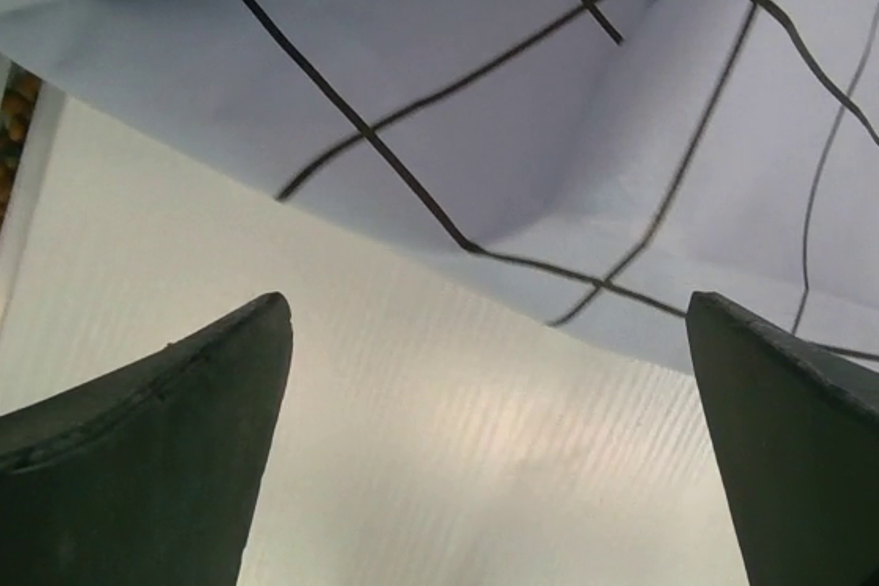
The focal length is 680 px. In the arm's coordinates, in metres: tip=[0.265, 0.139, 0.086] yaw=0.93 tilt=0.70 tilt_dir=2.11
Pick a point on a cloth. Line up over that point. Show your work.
Cloth: pixel (569, 73)
Where the gripper would land: (430, 238)
Error right in the picture ~ 0.051 m
Error up in the picture ~ 0.049 m
Picture right, in the arm's axes = (cos(yaw), sin(yaw)) = (cos(0.93), sin(0.93)) = (0.598, 0.802)
Picture up, in the arm's axes = (-sin(yaw), cos(yaw)) = (-0.802, 0.598)
Move = error right * picture right + error up * picture up = 0.051 * (0.598, 0.802) + 0.049 * (-0.802, 0.598) = (-0.009, 0.070) m
Target = tip + move = (0.265, 0.139) + (-0.009, 0.070) = (0.256, 0.209) m
Length of the move = sqrt((-0.009)**2 + 0.070**2) = 0.071 m
Lined up already (within 0.02 m)? 0.071 >= 0.02, so no
